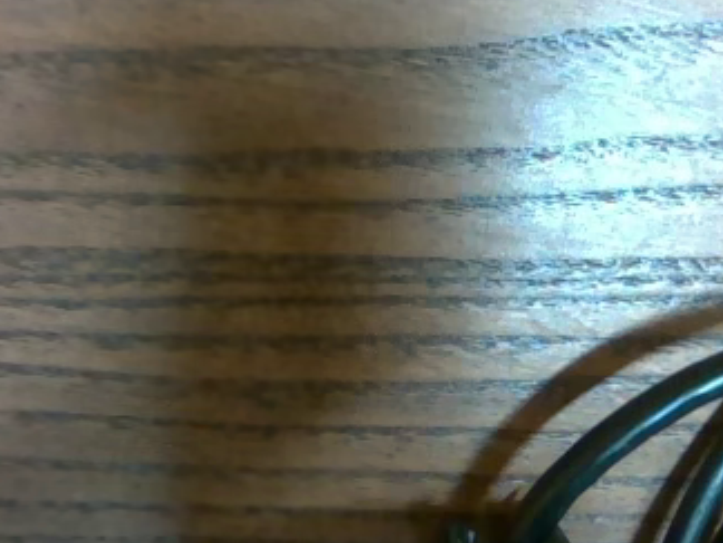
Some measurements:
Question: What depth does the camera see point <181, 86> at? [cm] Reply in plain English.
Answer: Point <181, 86> sits about 9.1 centimetres away.

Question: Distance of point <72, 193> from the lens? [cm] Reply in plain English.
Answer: Roughly 9.4 centimetres from the viewpoint.

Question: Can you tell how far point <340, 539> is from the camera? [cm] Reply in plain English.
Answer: Around 9.7 centimetres.

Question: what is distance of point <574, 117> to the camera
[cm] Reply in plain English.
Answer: 8.9 centimetres from the camera.

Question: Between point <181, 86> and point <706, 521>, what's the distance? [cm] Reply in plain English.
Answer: Somewhere around 8.6 centimetres.

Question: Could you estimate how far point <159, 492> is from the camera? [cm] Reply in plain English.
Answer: Approximately 9.7 centimetres.

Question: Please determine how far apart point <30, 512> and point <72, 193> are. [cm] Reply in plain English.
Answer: Looks like 4.0 centimetres.

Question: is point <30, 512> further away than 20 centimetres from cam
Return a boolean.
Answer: false

